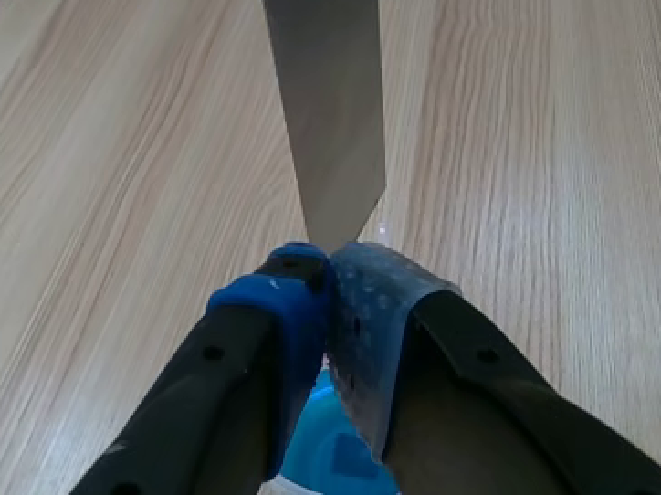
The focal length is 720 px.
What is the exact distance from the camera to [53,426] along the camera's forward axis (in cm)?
34.0

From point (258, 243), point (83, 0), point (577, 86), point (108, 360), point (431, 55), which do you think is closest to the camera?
point (108, 360)

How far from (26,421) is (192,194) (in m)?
0.171

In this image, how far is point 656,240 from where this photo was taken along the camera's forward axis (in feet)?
1.290

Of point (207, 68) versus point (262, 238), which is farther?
point (207, 68)

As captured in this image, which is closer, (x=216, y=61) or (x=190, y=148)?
(x=190, y=148)

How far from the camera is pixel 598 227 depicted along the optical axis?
40.2cm

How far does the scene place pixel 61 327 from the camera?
38.1 centimetres

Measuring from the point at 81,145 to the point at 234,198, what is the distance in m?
0.131

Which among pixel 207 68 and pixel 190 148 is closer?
pixel 190 148

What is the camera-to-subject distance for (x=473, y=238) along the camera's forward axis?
40.3cm

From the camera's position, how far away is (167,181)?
0.456 m

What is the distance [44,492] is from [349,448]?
0.144 metres

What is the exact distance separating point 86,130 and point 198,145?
0.088 metres

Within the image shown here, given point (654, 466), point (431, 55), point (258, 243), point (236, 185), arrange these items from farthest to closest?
point (431, 55)
point (236, 185)
point (258, 243)
point (654, 466)

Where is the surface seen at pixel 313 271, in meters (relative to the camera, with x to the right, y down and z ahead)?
(-0.003, 0.004, 0.121)

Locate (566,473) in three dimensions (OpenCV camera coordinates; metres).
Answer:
(0.023, 0.023, 0.073)

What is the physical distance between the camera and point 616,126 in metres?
0.455

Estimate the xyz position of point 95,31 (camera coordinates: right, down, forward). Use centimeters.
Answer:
(-19.6, -18.0, 59.0)

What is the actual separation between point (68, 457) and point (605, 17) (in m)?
0.460

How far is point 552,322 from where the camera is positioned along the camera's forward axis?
0.362 metres

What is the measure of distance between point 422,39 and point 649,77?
15.2 centimetres

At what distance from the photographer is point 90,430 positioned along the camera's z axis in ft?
1.106
